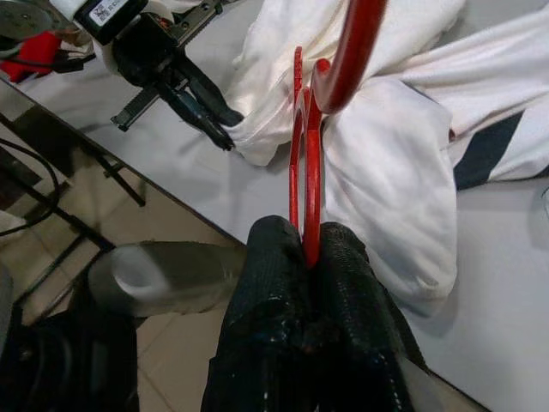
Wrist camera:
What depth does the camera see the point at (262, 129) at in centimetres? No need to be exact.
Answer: 26
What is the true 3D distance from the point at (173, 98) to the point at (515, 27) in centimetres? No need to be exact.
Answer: 26
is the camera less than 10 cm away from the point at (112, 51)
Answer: nope
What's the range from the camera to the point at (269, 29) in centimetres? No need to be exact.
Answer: 30
